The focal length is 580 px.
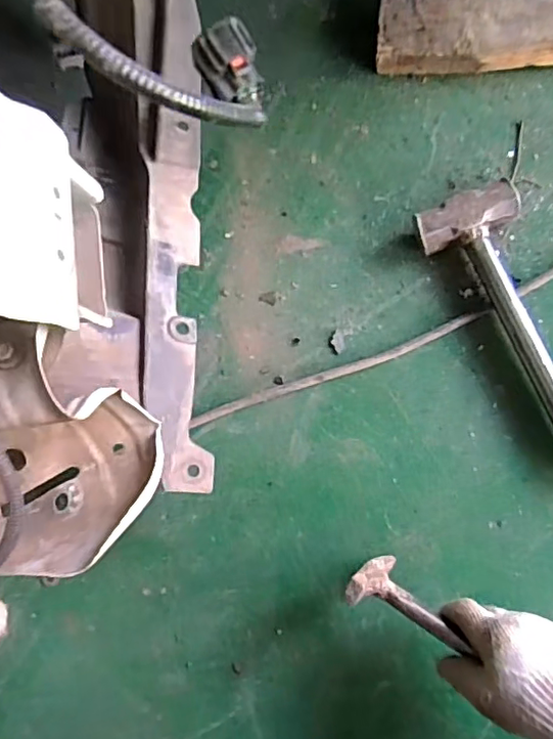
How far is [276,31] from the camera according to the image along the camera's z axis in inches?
28.55

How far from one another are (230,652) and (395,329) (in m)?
0.377

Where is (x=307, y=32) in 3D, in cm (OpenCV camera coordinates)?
(4.5, -38.1, 71.5)

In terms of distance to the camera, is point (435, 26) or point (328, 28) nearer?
point (435, 26)

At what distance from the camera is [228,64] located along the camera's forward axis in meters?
0.241

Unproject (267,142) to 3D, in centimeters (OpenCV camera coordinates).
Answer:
(-0.1, -25.2, 70.2)

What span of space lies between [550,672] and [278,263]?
1.587ft

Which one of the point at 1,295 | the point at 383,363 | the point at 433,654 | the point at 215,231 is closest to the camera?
the point at 1,295

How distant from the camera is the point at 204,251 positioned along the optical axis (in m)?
0.693

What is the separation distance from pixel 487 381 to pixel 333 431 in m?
0.170

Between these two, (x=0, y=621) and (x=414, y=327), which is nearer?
(x=0, y=621)

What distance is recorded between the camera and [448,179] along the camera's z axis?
25.15 inches

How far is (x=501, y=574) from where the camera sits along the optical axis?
1.768 feet

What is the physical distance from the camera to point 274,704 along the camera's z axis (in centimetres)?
56.6

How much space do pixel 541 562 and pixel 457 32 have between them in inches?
22.09

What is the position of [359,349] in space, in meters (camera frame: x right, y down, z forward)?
(0.094, -0.019, 0.627)

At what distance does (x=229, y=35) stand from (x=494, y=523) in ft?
1.574

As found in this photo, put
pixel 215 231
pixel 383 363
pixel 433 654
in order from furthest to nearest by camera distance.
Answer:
pixel 215 231, pixel 383 363, pixel 433 654

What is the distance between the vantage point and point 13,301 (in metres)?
0.351

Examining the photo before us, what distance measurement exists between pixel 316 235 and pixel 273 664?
17.99 inches

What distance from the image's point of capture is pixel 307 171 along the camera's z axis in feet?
2.246

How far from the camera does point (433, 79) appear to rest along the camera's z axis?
669 millimetres

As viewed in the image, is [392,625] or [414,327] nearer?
[392,625]
